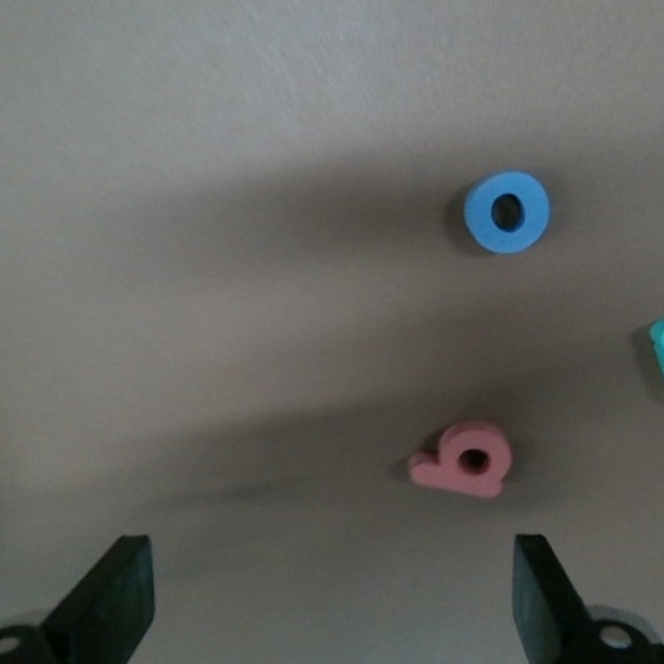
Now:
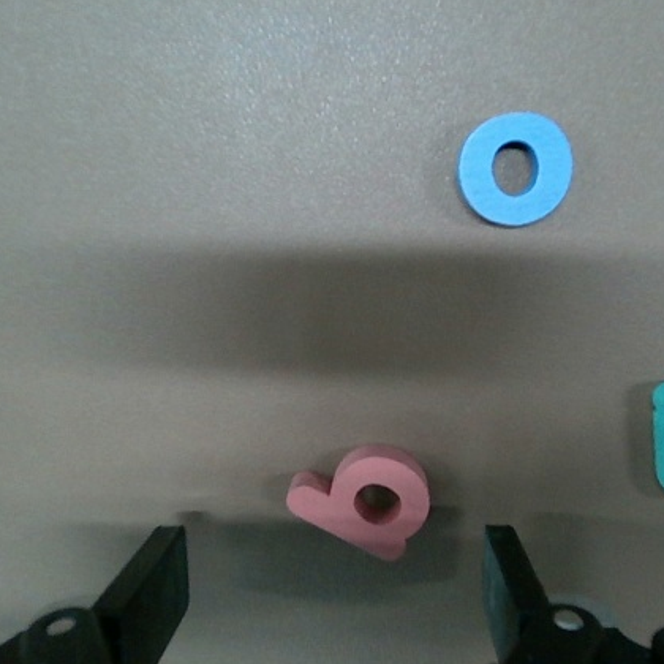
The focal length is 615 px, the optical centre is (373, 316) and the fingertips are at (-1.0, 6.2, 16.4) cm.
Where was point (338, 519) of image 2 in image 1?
[449, 480]
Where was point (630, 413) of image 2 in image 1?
[637, 350]
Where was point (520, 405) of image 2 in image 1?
[557, 366]
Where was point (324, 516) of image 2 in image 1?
[439, 480]
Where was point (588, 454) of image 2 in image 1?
[614, 386]
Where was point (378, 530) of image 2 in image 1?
[479, 479]
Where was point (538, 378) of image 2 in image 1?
[565, 345]
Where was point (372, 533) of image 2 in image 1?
[475, 482]
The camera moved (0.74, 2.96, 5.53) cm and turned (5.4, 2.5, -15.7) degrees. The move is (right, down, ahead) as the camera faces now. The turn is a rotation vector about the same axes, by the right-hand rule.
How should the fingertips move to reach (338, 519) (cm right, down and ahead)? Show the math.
Match in image 1: (449, 480)
Lens distortion: small
Corrected for the turn = (449, 480) rotated by (-5.4, -2.5, 15.7) degrees = (368, 554)
Shift in y = 554 - 519 = 35 px
Pixels from centre = 554 - 316 = 238 px
Depth = (focal length · move down - pixels from centre · move ahead) / shift = (615 · 2.96 - 238 · 5.53) / 35 = (1820.4 - 1316.14) / 35 = 504.26 / 35 = 14.4 cm
Right of the camera = (x - centre x) · depth / focal length = (338 - 373) · 14.4 / 615 = -0.8 cm
Down from the camera = (y - centre y) · depth / focal length = (519 - 316) · 14.4 / 615 = 4.8 cm
From the fingertips = (right, down, depth) - fingertips = (-0.8, 4.8, 14.4) - (-1.0, 6.2, 16.4) = (0.2, -1.4, -2.0) cm
If I closed now, would that point be between the fingertips? maybe
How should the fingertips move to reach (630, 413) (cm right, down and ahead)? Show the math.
Match in image 1: (637, 350)
Lens distortion: small
Corrected for the turn = (637, 350) rotated by (-5.4, -2.5, 15.7) degrees = (583, 474)
Shift in y = 474 - 413 = 61 px
Pixels from centre = 474 - 316 = 158 px
Depth = (focal length · move down - pixels from centre · move ahead) / shift = (615 · 2.96 - 158 · 5.53) / 61 = (1820.4 - 873.74) / 61 = 946.66 / 61 = 15.5 cm
Right of the camera = (x - centre x) · depth / focal length = (630 - 373) · 15.5 / 615 = 6.5 cm
Down from the camera = (y - centre y) · depth / focal length = (413 - 316) · 15.5 / 615 = 2.4 cm
From the fingertips = (right, down, depth) - fingertips = (6.5, 2.4, 15.5) - (-1.0, 6.2, 16.4) = (7.5, -3.8, -0.9) cm
If I closed now, would that point be between the fingertips? no
